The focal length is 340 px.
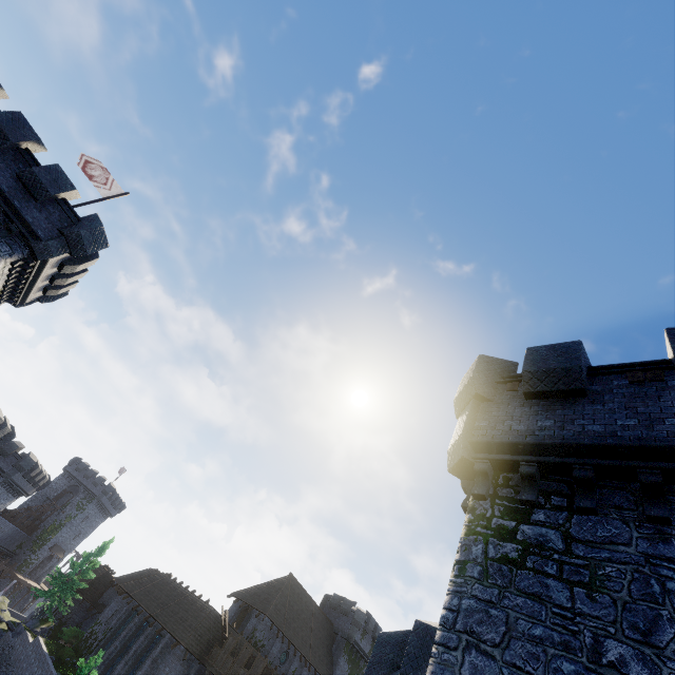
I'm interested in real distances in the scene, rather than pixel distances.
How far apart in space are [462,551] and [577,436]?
3495 mm

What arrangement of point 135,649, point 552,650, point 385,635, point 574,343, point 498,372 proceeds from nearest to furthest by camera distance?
point 552,650
point 574,343
point 498,372
point 385,635
point 135,649

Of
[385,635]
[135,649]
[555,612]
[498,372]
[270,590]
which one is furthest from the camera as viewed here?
[270,590]

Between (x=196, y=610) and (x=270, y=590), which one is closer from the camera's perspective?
(x=196, y=610)

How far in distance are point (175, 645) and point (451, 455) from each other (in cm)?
3337

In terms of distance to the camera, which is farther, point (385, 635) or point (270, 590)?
point (270, 590)

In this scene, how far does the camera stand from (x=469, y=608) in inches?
236

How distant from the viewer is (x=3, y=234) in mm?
15344

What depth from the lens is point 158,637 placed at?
29812 millimetres

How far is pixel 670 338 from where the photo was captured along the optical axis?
305 inches

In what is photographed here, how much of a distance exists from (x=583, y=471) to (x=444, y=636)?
4.06m

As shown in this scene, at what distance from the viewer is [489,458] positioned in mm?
8031

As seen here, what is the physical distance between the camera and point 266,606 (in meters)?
37.5

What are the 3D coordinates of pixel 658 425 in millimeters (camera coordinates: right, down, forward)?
(6356, 1743, 6680)

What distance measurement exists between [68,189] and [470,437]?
21141 millimetres

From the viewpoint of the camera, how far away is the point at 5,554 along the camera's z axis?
186 feet

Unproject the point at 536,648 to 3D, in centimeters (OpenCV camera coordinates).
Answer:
(304, 475, 516)

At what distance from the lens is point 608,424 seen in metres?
7.22

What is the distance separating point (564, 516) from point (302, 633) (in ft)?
155

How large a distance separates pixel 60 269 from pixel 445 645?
23.6m

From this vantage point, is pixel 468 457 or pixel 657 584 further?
pixel 468 457

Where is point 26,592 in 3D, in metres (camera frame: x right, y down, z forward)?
(-56.20, 46.08, 61.06)

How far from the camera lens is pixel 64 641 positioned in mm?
37188
